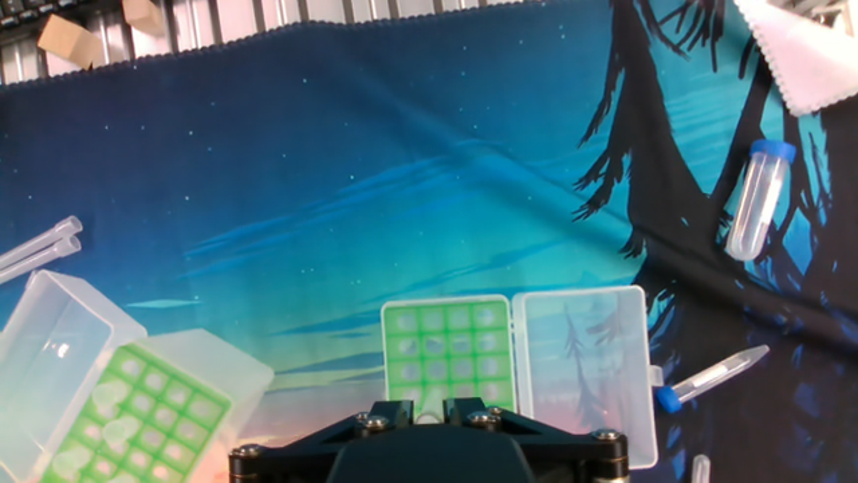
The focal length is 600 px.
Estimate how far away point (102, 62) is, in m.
0.55
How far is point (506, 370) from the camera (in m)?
0.41
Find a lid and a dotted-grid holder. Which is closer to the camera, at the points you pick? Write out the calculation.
Lid: pixel (585, 374), depth ≈ 53.9 cm
Dotted-grid holder: pixel (448, 348), depth ≈ 40.7 cm
Compare the depths: 40.7 < 53.9
Answer: dotted-grid holder
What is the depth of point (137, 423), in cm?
40.4
